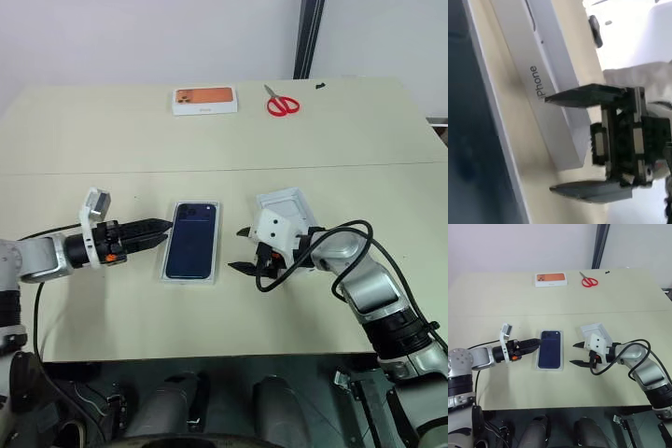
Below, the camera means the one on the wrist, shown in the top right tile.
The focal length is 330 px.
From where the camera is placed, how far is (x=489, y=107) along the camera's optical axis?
20.4cm

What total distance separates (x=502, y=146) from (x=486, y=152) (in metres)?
0.022

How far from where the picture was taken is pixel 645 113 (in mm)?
255

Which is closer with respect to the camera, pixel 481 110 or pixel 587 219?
pixel 481 110

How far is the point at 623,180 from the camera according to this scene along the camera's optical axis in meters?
0.250

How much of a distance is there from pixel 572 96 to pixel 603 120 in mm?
39

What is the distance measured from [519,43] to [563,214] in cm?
17.1

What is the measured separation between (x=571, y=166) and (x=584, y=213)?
0.244 feet

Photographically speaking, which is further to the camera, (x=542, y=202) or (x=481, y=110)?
(x=542, y=202)

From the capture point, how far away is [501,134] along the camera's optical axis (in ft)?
0.693

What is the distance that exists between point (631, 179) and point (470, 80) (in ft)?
0.458

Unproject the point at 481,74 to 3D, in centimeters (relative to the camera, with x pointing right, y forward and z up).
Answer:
(-5.0, 20.5, 2.4)

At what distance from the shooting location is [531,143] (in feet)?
0.979

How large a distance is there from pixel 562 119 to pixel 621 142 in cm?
8.3

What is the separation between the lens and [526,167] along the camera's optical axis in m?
0.273

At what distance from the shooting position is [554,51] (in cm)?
40.6

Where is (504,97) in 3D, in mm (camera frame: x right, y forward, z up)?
(-47, 274, 12)

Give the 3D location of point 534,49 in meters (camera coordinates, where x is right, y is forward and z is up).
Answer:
(-0.024, 0.309, 0.059)

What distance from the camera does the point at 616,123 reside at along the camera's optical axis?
26.3 centimetres

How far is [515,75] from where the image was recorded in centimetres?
31.0
